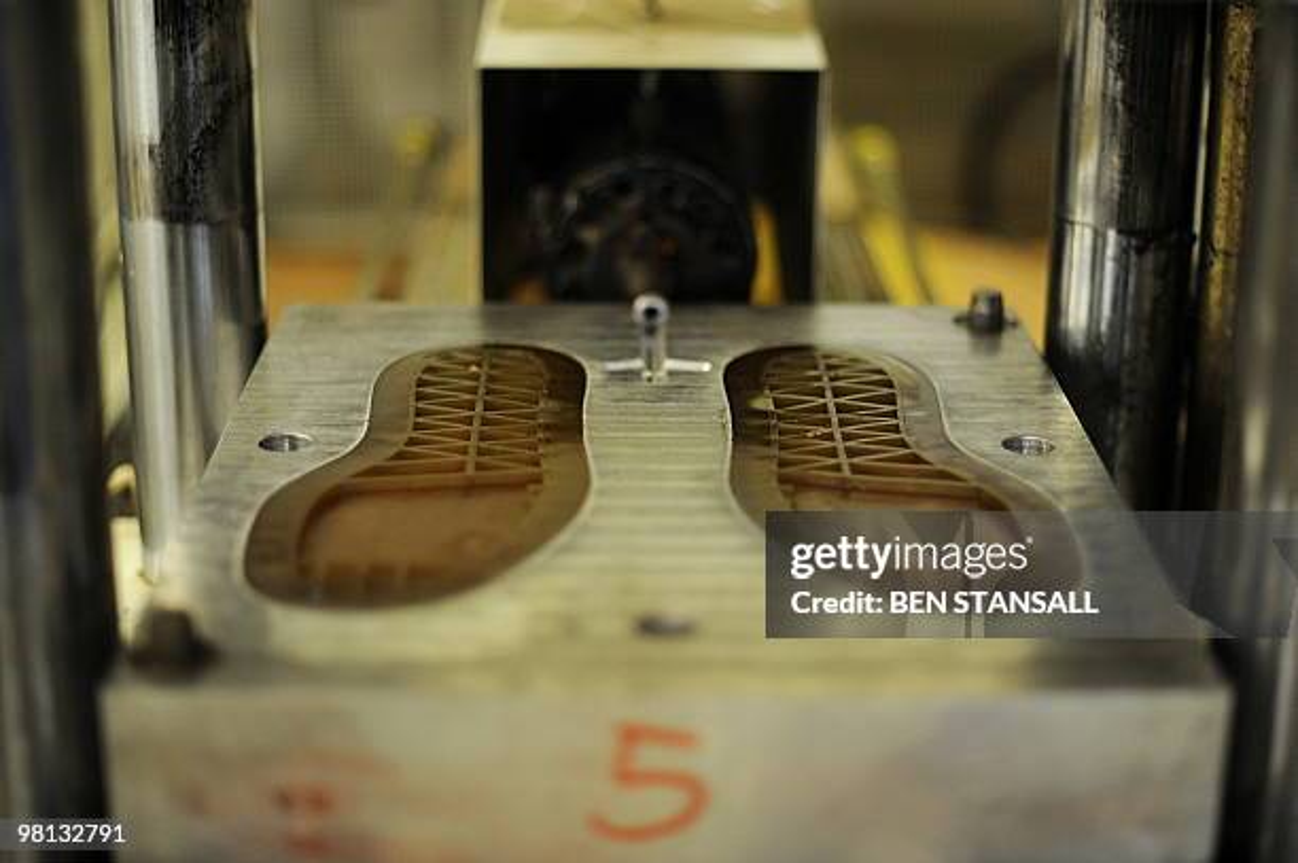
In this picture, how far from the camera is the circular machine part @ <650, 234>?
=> 155.6 cm.
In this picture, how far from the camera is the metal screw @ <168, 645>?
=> 104.8 cm.
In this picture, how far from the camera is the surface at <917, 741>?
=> 104.3 cm.
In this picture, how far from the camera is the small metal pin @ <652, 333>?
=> 133.9 cm.
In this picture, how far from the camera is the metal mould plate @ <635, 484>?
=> 120.2 cm.
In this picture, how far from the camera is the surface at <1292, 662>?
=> 112.4 cm.
